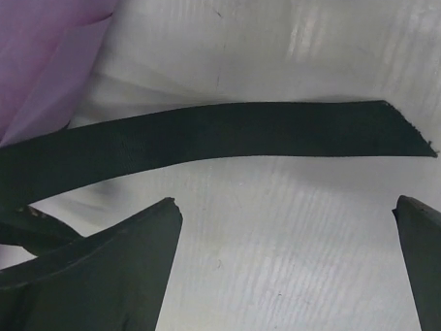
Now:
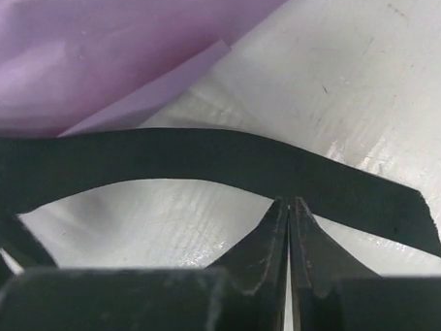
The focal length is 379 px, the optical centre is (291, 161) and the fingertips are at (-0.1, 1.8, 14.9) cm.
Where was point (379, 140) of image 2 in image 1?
[289, 50]
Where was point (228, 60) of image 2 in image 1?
[123, 20]
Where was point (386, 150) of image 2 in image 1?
[300, 58]
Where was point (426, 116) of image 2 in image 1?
[329, 8]
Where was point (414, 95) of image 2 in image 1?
out of view
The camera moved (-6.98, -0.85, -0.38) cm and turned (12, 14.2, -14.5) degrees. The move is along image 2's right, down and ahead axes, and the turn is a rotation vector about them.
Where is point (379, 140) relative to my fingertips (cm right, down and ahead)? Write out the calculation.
In image 1: (289, 50)
Lens distortion: small
With the camera's turn undone = (289, 50) rotated by (-12, -14.2, 14.5) degrees = (214, 121)
Shift in x = 214 − 379 = -165 px
Pixels from centre = 214 − 291 = -77 px
Depth = (focal length × move right − pixels from centre × move ahead) ÷ shift = (379 × (-6.98) − (-77) × (-0.38)) ÷ (-165) = (-2645.42 − 29.26) ÷ (-165) = -2674.68 ÷ (-165) = 16.2 cm
Right of the camera = (x − centre x) × depth ÷ focal length = (379 − 291) × 16.2 ÷ 379 = 3.8 cm
Down from the camera = (y − centre y) × depth ÷ focal length = (140 − 161) × 16.2 ÷ 379 = -0.9 cm
Offset = (right, down, depth) − fingertips = (3.8, -0.9, 16.2) − (-0.1, 1.8, 14.9) = (3.9, -2.7, 1.3) cm
Would the fingertips close on that exact spot? no
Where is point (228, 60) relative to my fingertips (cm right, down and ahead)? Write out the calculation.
In image 1: (123, 20)
Lens distortion: small
With the camera's turn undone = (123, 20) rotated by (-12, -14.2, 14.5) degrees = (49, 40)
Shift in x = 49 − 228 = -179 px
Pixels from centre = 49 − 291 = -242 px
Depth = (focal length × move right − pixels from centre × move ahead) ÷ shift = (379 × (-6.98) − (-242) × (-0.38)) ÷ (-179) = (-2645.42 − 91.96) ÷ (-179) = -2737.38 ÷ (-179) = 15.3 cm
Right of the camera = (x − centre x) × depth ÷ focal length = (228 − 291) × 15.3 ÷ 379 = -2.5 cm
Down from the camera = (y − centre y) × depth ÷ focal length = (60 − 161) × 15.3 ÷ 379 = -4.1 cm
Offset = (right, down, depth) − fingertips = (-2.5, -4.1, 15.3) − (-0.1, 1.8, 14.9) = (-2.4, -5.9, 0.4) cm
Would the fingertips close on that exact spot? no
